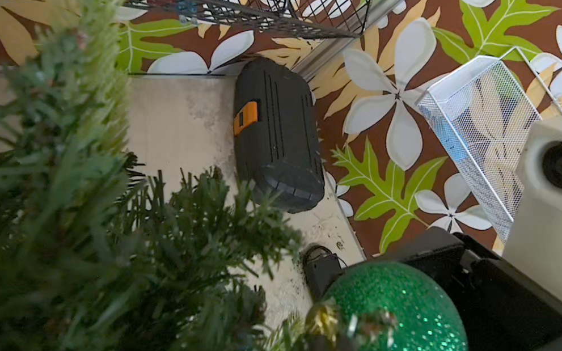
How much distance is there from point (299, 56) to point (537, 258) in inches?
26.20

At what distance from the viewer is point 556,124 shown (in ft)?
0.478

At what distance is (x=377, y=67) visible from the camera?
72.5cm

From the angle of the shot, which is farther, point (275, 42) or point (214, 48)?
point (275, 42)

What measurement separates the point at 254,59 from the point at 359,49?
0.741 feet

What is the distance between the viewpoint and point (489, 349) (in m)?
0.173

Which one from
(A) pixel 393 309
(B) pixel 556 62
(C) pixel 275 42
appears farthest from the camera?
(C) pixel 275 42

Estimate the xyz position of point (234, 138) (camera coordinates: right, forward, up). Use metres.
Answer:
(-0.071, 0.632, 0.058)

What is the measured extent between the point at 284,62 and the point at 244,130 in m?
0.234

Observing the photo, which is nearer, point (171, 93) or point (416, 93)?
point (171, 93)

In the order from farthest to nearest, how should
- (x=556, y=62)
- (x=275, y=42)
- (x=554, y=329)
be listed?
(x=275, y=42), (x=556, y=62), (x=554, y=329)

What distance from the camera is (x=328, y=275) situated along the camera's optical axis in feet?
2.040

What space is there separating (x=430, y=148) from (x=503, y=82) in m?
0.167

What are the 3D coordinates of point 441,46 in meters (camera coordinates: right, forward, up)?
(0.288, 0.634, 0.216)

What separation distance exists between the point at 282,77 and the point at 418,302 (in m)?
0.592

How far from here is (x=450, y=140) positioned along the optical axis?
539mm

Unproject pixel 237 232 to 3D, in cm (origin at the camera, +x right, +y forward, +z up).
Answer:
(-1.1, 11.3, -1.5)

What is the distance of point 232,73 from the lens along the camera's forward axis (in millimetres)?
720

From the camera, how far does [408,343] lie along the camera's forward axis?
0.384 feet

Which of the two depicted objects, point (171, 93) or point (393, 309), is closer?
point (393, 309)

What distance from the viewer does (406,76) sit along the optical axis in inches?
27.10

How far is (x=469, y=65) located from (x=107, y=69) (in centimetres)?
53.1

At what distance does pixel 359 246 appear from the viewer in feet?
2.450
